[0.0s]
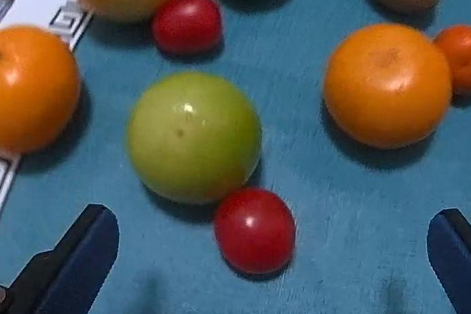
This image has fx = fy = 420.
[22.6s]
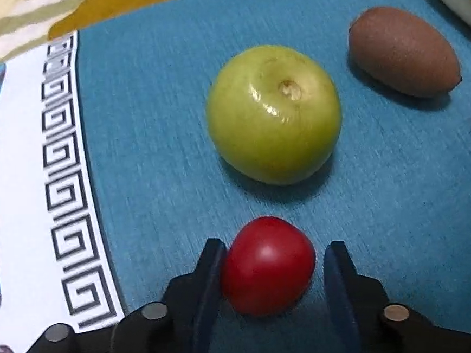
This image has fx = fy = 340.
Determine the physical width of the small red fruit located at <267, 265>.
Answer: approximately 3.0 cm
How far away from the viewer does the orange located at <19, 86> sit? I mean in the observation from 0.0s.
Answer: approximately 15.0 cm
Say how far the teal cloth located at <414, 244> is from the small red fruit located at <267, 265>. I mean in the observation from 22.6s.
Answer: approximately 7.0 cm
